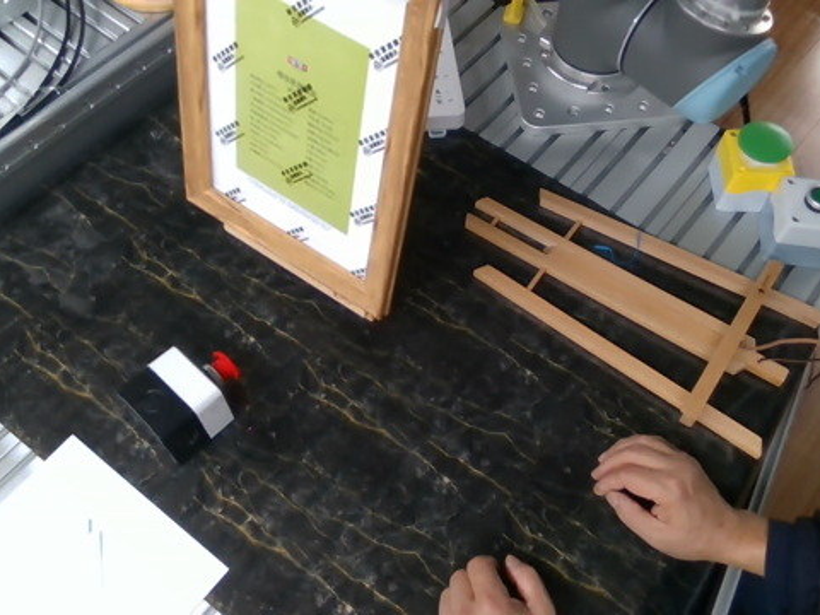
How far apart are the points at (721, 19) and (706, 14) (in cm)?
1.7
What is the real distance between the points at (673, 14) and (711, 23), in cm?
4.9
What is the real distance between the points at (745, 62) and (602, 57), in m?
0.175
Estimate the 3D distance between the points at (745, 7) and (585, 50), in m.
0.203
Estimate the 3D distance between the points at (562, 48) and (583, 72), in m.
0.039
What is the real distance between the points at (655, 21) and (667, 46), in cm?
3.4
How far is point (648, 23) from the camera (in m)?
0.889
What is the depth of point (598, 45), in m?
0.939
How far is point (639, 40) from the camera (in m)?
0.897
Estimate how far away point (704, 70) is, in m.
0.861
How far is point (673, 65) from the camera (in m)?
0.879
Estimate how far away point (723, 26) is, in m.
0.827
